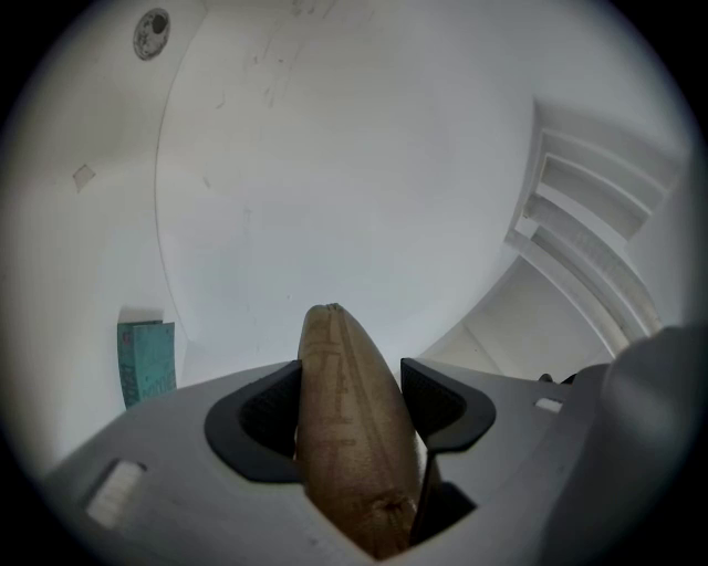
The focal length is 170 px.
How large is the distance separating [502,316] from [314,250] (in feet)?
7.92

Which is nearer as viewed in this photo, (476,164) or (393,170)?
(393,170)

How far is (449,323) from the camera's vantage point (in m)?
1.27

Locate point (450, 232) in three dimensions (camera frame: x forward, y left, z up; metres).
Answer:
(0.527, -0.343, 0.162)

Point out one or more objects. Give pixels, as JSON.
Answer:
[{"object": "case", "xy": [350, 441]}]

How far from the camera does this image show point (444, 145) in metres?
0.32

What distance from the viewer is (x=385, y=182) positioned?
0.34 meters

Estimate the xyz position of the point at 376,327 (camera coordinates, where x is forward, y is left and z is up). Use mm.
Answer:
(791, -115, -240)

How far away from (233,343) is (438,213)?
2.666ft

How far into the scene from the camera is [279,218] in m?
0.31

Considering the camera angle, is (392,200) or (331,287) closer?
(392,200)

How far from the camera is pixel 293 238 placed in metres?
0.35

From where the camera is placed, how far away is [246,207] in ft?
0.90

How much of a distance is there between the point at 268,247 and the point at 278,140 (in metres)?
0.21

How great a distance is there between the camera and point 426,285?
699 millimetres

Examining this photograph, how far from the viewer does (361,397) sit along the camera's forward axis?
66 mm

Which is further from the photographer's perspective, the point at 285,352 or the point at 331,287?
the point at 285,352

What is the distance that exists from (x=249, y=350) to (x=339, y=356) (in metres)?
0.67
